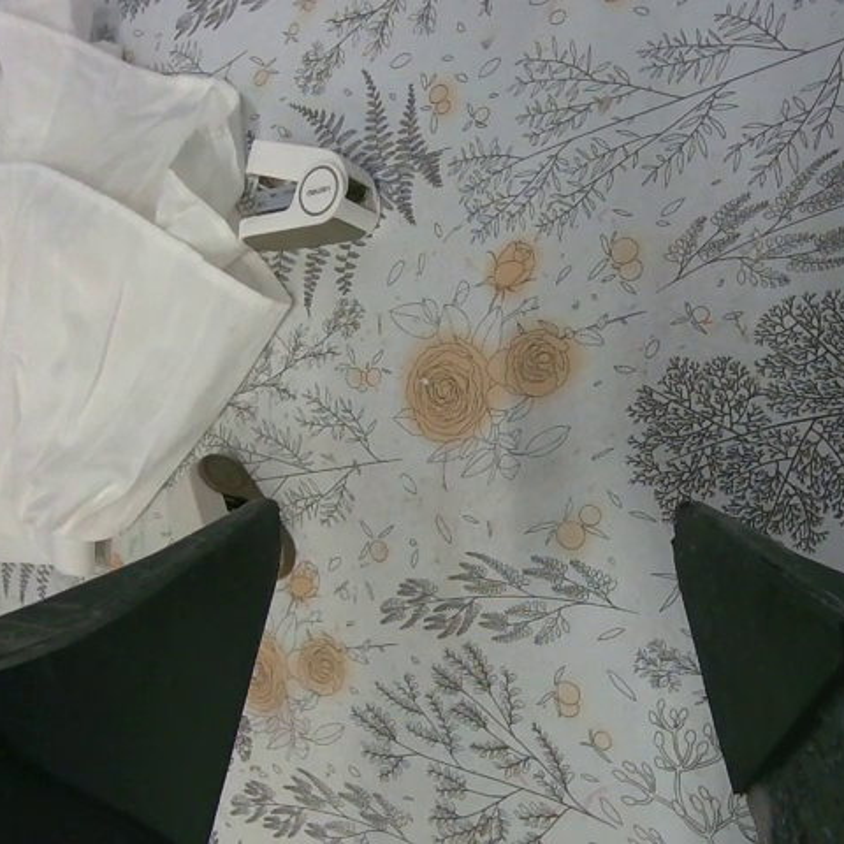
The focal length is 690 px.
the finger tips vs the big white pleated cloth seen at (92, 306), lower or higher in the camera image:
lower
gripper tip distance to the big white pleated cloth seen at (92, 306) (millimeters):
274
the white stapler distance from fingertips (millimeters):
185
